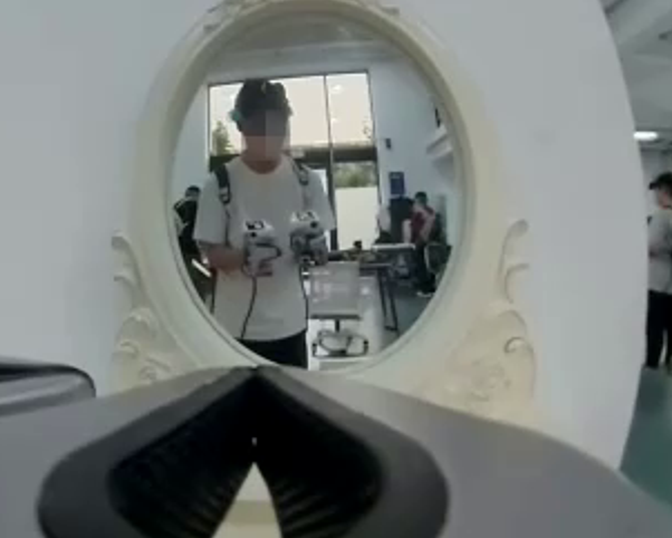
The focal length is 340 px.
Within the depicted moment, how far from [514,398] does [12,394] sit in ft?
2.019

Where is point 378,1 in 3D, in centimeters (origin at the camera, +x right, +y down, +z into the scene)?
(8.4, -39.7, 41.9)

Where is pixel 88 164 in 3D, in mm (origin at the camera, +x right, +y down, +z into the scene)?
(-405, -161, 440)

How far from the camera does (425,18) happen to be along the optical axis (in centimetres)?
44.2

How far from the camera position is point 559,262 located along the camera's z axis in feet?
1.725

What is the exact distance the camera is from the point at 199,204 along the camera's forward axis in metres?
0.493

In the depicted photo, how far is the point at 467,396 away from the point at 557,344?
0.178 m

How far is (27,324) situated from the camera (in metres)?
0.479

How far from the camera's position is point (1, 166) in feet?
1.371

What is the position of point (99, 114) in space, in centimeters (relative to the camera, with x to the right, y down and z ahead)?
(-38.6, -24.5, 42.7)

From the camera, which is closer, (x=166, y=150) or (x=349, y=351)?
(x=166, y=150)

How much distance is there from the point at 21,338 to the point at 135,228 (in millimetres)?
356

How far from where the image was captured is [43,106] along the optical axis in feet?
1.344

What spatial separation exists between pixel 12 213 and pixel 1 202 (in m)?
0.039

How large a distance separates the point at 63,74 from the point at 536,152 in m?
0.822

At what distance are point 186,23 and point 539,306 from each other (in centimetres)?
72.2

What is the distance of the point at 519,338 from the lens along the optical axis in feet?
1.707

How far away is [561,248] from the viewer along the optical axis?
525mm

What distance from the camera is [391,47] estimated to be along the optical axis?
1.467 ft
